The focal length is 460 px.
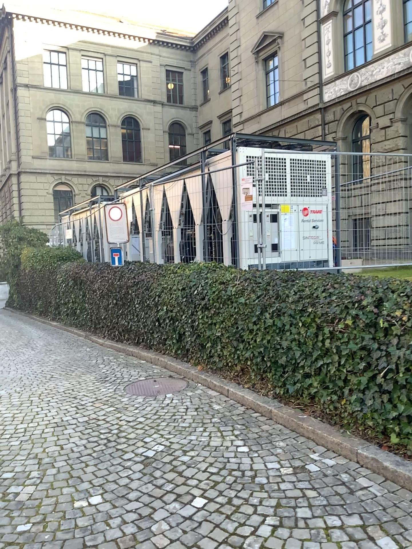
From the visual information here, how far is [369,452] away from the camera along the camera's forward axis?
317 cm

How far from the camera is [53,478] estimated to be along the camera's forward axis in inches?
125

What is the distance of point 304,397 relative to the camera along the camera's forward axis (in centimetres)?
400

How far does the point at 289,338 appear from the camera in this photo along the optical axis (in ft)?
13.8

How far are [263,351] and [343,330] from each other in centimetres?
107

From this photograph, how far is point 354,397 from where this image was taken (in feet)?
11.5

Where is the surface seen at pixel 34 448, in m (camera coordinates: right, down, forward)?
(-1.37, 1.44, 3.66)

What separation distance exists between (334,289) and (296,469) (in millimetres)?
1536

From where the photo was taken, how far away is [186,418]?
4.11m

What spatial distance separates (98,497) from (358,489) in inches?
64.6

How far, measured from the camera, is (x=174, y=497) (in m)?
2.88

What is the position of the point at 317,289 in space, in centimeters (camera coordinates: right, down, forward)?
(102, 19, 412)

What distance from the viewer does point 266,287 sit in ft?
15.4

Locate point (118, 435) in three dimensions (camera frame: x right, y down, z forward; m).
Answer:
(-0.73, 1.40, 3.82)

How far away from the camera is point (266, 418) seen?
3992 mm

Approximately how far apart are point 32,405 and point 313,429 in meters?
2.80

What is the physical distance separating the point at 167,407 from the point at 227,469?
133cm
